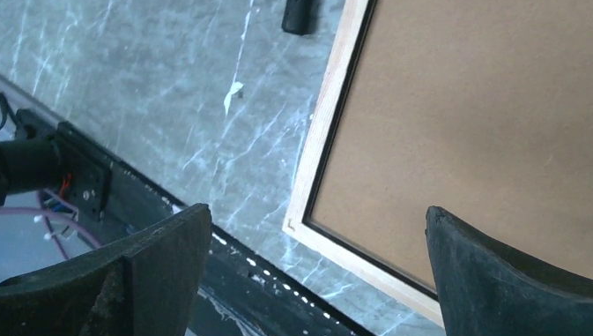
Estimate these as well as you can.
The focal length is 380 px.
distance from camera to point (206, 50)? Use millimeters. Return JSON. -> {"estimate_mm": 337}
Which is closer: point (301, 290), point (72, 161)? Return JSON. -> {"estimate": "point (301, 290)"}
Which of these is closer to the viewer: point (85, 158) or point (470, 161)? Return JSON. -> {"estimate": "point (470, 161)"}
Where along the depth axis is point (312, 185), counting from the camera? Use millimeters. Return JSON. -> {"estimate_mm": 276}
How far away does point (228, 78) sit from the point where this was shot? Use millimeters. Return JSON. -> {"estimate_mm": 328}
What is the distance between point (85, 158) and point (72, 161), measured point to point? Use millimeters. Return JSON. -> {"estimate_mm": 29}
